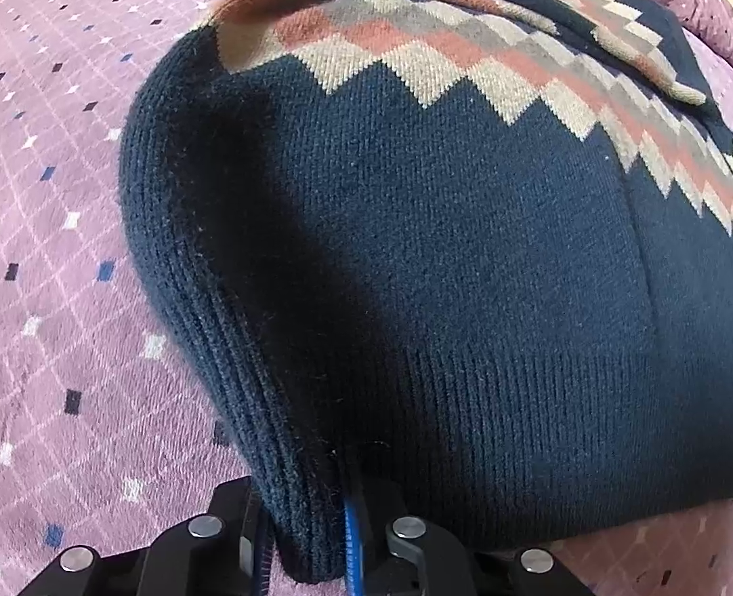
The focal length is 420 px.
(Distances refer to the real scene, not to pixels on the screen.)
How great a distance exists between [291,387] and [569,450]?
4.24 inches

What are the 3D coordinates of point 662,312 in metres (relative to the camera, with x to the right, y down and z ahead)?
(0.149, 0.002, 0.172)

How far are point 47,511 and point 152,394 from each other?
0.059 m

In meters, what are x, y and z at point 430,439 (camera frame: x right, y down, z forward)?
(0.021, 0.044, 0.128)

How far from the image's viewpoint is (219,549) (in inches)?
2.51

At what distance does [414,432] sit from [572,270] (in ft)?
0.317

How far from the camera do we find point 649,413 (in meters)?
0.147

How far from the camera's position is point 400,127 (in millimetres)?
170

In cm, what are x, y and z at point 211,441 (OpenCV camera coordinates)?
(-4.9, 4.6, 12.2)

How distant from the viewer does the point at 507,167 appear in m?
0.176

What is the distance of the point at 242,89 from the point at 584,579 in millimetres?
245

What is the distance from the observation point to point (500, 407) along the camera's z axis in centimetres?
13.6

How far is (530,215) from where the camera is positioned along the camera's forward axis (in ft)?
0.555

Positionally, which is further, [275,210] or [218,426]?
[275,210]

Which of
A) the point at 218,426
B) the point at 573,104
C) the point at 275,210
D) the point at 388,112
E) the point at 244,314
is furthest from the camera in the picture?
the point at 573,104

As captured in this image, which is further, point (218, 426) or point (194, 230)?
point (218, 426)

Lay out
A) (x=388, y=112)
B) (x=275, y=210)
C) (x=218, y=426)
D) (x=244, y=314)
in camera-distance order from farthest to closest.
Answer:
1. (x=388, y=112)
2. (x=275, y=210)
3. (x=218, y=426)
4. (x=244, y=314)

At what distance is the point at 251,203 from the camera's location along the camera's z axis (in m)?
0.140

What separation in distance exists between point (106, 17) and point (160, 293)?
10.82 inches

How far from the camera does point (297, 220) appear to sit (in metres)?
0.146

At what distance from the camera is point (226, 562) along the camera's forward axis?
2.42 inches

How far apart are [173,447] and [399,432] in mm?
73

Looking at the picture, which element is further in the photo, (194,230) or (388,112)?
(388,112)
